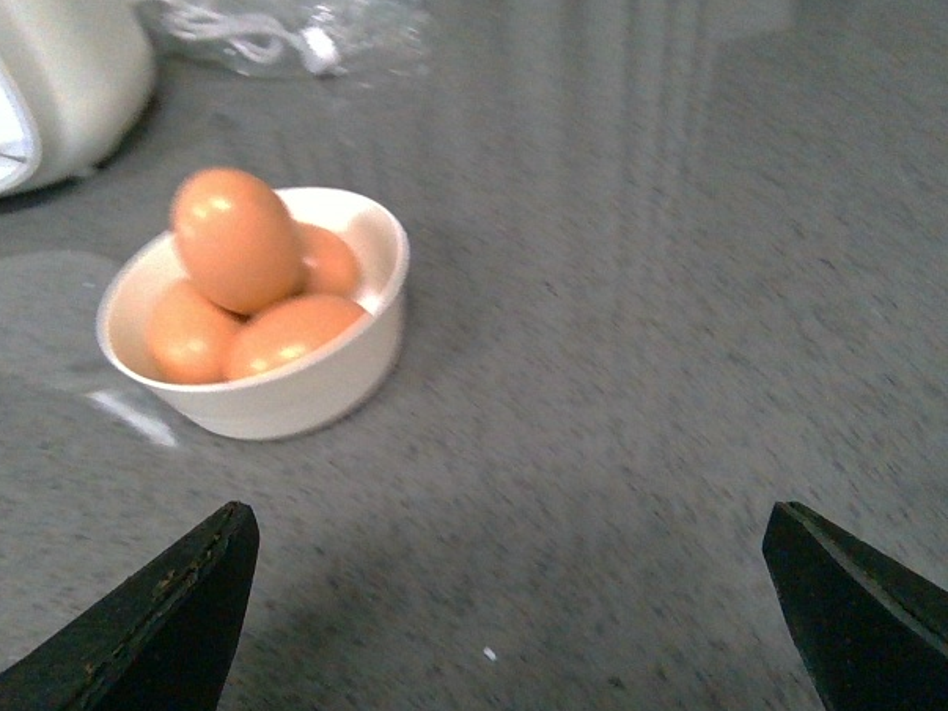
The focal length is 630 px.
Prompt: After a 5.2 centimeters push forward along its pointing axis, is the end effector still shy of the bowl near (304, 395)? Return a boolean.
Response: true

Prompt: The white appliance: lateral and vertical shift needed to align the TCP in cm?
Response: 24.5 centimeters left / 4.3 centimeters up

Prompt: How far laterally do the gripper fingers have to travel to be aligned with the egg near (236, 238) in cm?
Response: 7.9 centimeters left

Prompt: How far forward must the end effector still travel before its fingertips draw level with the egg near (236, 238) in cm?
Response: 13.1 centimeters

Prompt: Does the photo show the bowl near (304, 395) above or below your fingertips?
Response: above

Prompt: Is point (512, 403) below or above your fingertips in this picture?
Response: above

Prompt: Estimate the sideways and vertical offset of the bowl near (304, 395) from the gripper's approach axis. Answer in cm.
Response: 5.7 centimeters left / 4.3 centimeters down

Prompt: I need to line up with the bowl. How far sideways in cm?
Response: 5.7 centimeters left

